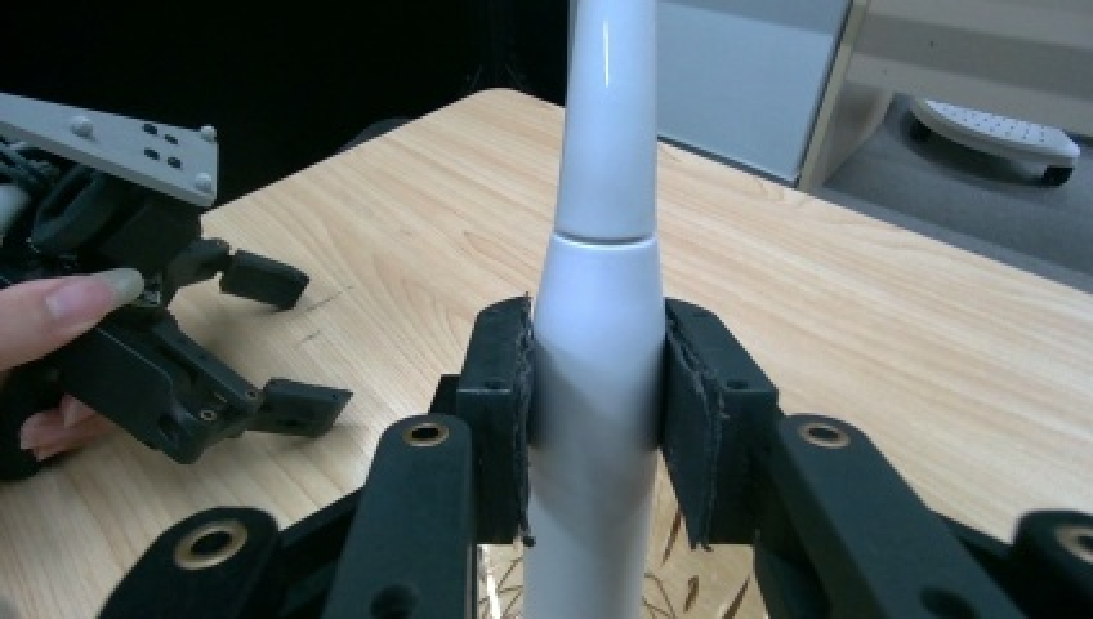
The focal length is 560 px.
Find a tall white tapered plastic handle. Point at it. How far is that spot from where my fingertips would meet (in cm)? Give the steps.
Where the fingertips would meet: at (589, 341), depth ≈ 11.2 cm
Tall white tapered plastic handle: at (601, 295), depth ≈ 8.5 cm
Forward = object depth - fingertip depth = 8.5 - 11.2 = -2.7 cm
Right of the fingertips ≈ 0.0 cm
Down from the fingertips ≈ -0.9 cm
Total distance = sqrt(forward^2 + right^2 + down^2) = sqrt((-2.7)^2 + 0.0^2 + (-0.9)^2) = 2.8 cm
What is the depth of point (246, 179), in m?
1.385
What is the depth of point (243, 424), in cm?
21.2
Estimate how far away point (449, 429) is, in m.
0.071
